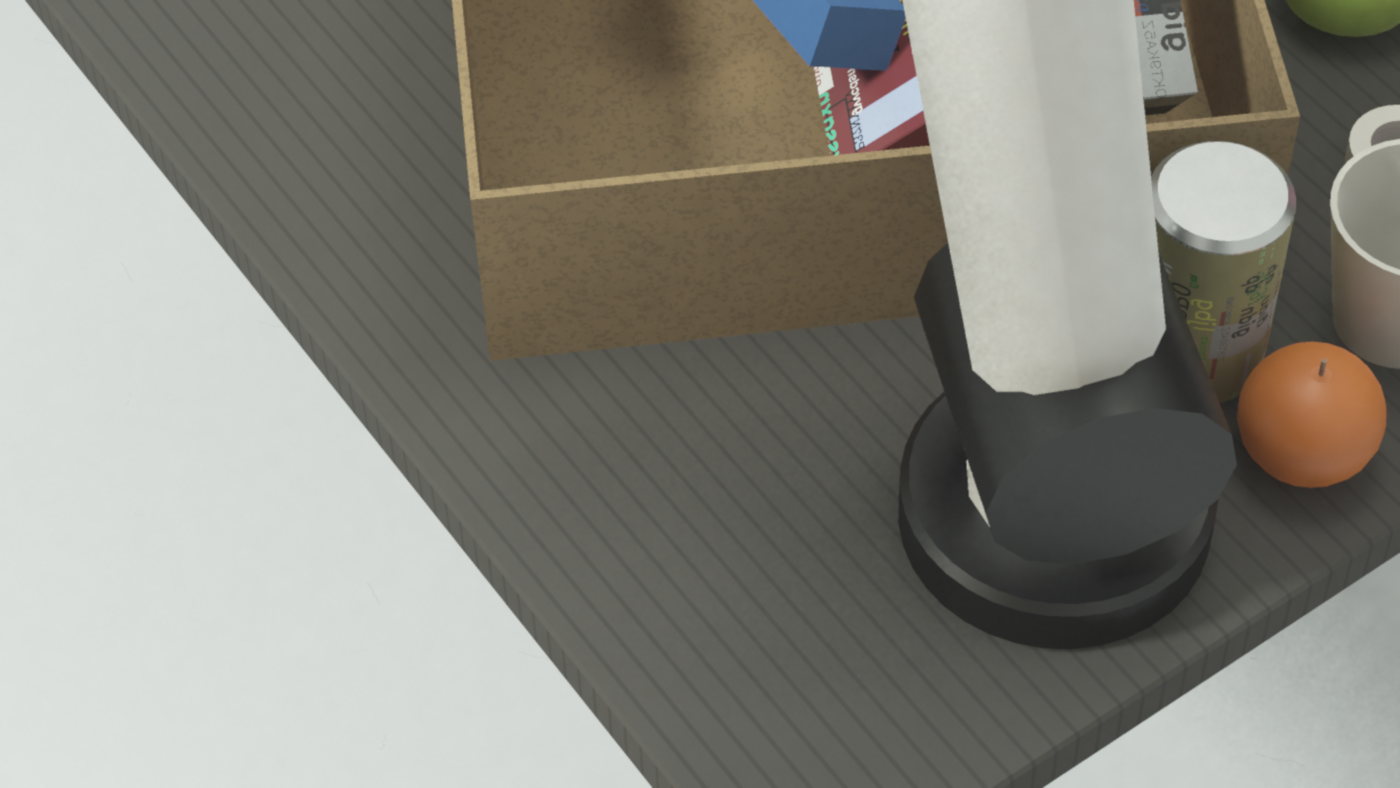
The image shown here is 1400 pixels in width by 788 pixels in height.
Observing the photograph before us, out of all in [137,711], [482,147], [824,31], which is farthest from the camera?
[137,711]

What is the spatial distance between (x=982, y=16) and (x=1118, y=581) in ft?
1.192

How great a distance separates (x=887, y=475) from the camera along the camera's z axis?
1446 mm

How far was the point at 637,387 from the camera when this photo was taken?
1.479m

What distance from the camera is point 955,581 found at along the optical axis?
1374mm

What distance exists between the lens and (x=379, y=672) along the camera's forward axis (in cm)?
227.6

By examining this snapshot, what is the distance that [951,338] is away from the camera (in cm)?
132.9

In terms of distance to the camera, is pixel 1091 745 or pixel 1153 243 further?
pixel 1091 745

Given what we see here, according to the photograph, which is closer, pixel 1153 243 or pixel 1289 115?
pixel 1153 243

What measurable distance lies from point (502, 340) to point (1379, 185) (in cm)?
42.3

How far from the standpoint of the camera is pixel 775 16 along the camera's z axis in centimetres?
147.0

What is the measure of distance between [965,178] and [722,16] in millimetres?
466

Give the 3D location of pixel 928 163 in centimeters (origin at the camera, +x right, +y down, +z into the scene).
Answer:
(10.4, -10.5, 141.1)

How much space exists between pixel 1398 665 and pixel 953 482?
0.962 m

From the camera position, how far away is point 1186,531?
138.2cm

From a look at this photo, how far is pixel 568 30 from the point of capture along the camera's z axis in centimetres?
161.5

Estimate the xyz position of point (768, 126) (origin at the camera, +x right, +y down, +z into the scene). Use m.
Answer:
(0.035, -0.136, 1.572)
